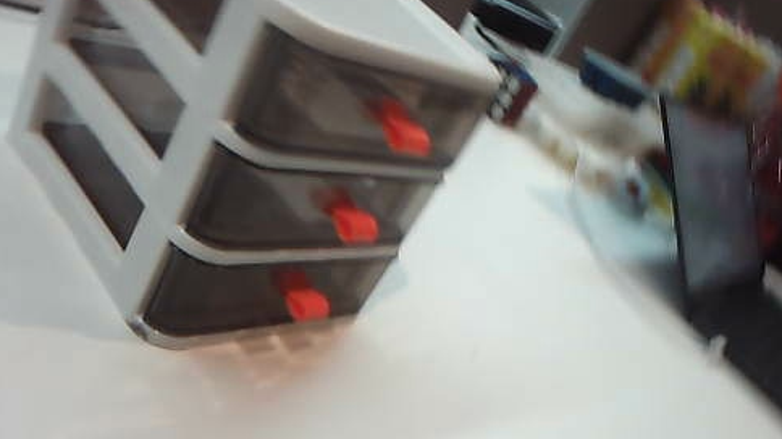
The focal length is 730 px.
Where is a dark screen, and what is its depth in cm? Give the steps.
Location: (710, 197)
Edge pixels: (704, 117), (723, 289)
Apparent size = √((723 - 704)² + (289 - 117)²) = 173 px
Physical size ≈ 19.6 cm
Distance from the camera = focal length · physical size / apparent size = 730 · 19.6 / 173 = 82.7 cm
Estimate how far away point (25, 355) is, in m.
0.281
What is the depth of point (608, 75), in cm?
92.5
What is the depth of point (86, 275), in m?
0.331
